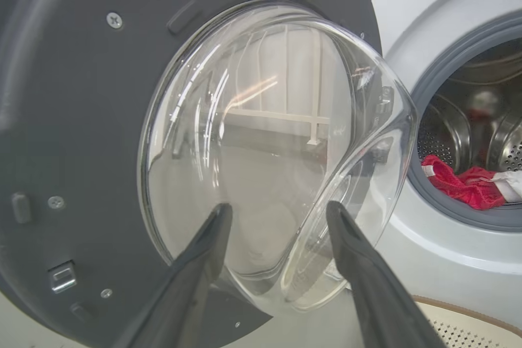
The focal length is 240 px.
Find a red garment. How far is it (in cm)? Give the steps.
Position in the image: (469, 187)
Opposite edges: (426, 174), (501, 194)
Apparent span = √((501 − 426)² + (194 − 174)²) = 78 px
Real span ≈ 14.3 cm
Depth = focal length × real span / apparent span = 240 × 14.3 / 78 = 44.0 cm
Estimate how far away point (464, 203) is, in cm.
46.4
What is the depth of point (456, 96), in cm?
63.8
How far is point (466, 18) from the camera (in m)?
0.321
